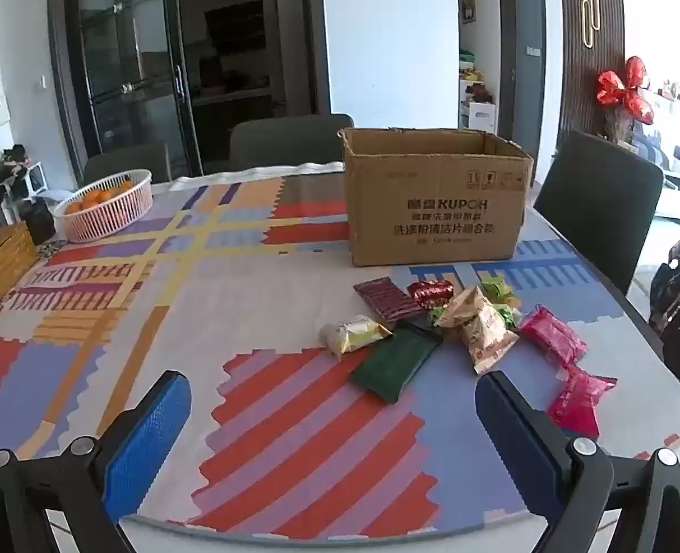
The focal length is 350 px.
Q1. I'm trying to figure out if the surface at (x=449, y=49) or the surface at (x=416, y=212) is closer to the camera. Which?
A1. The surface at (x=416, y=212).

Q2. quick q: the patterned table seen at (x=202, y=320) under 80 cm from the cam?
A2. Yep.

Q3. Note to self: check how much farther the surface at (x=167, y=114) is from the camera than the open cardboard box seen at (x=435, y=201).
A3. Roughly 114.8 cm.

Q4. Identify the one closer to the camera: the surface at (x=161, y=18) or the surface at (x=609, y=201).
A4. The surface at (x=609, y=201).

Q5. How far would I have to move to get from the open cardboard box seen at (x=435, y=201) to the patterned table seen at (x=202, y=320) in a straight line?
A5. Roughly 30.9 cm.

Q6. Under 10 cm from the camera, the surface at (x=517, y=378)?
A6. Nope.

